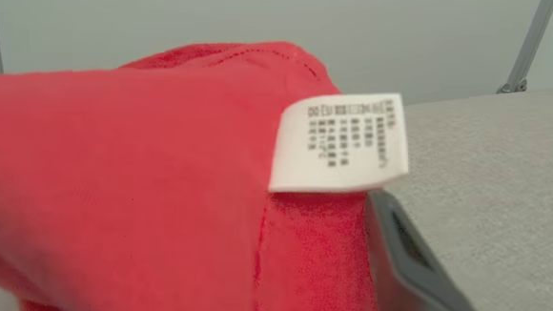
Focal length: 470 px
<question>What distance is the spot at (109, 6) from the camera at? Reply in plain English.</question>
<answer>Somewhere near 545 mm.</answer>
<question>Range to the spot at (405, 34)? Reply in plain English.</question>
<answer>About 842 mm from the camera.</answer>
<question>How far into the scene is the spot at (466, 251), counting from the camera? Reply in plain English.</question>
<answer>Close to 255 mm.</answer>
